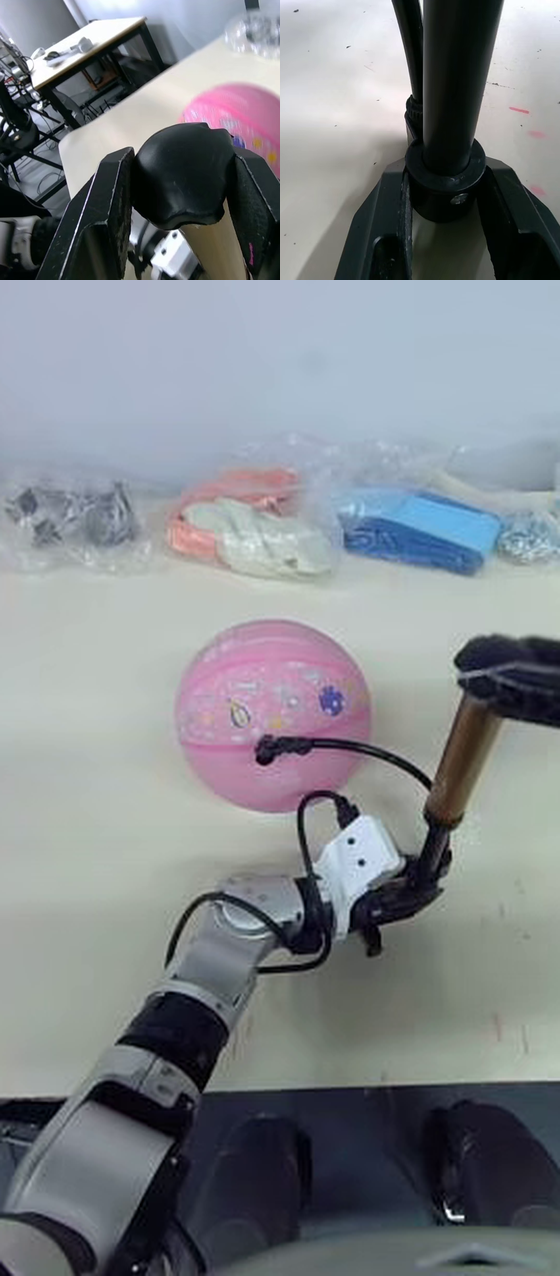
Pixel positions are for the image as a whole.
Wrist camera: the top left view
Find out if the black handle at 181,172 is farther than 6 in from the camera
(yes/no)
no
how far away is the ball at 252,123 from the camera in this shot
24.1 cm
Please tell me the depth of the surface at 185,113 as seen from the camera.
31.2 cm
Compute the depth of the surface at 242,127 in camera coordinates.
24.4 cm
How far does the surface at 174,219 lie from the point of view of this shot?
7.2 cm
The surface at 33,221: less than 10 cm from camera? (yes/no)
no
